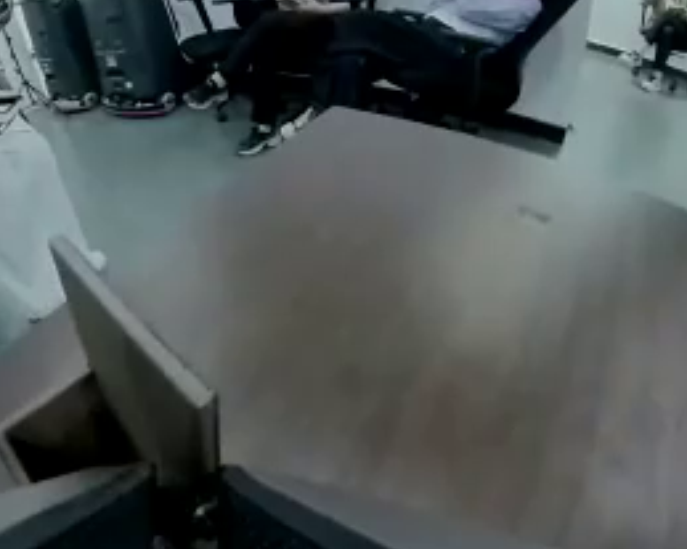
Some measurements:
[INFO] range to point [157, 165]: 1.9 meters
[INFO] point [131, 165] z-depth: 1.9 meters
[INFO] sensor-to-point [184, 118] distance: 2.3 meters
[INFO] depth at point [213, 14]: 2.3 meters
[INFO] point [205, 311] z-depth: 0.3 meters
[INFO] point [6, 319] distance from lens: 1.0 meters
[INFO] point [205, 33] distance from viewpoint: 2.3 meters
